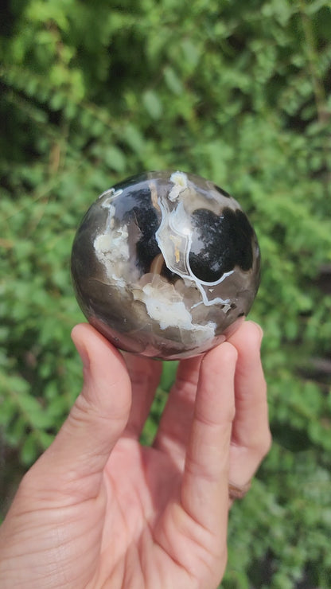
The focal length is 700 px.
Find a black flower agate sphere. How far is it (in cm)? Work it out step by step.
Position in the image: (165, 264)
Edge pixels: (75, 237), (255, 293)
Apparent size = sqrt((255 - 75)**2 + (293 - 237)**2) = 189 px
True size ~ 7.1 cm
Depth = focal length * true size / apparent size = 700 * 7.1 / 189 = 26.3 cm
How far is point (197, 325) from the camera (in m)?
0.265
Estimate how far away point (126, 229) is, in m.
0.264
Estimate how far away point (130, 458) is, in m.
0.347
